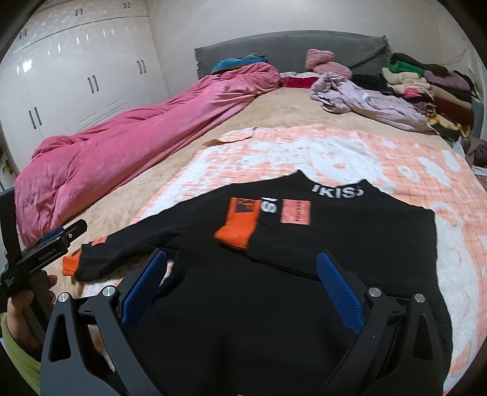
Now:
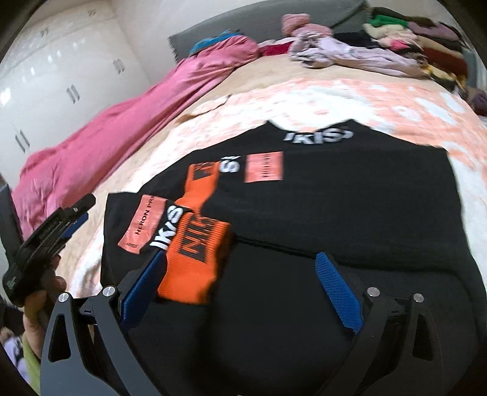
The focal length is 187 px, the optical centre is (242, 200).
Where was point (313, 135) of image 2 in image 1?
[334, 190]
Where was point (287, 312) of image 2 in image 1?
[311, 319]
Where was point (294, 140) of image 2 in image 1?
[319, 192]
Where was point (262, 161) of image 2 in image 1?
[295, 207]
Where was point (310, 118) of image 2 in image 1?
[331, 170]
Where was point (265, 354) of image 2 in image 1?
[299, 346]
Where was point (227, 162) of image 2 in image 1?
[267, 203]
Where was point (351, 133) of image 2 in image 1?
[362, 192]
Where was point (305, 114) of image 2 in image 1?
[326, 165]
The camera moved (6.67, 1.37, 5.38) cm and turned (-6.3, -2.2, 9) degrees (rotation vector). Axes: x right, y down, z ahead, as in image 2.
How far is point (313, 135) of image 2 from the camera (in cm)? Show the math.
Same point in image 1: (334, 190)
Lens distortion: too large to triangulate
Depth by eye ≈ 23.1 cm
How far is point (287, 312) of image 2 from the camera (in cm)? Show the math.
Same point in image 1: (311, 319)
Lens distortion: too large to triangulate
Depth by eye ≈ 11.8 cm
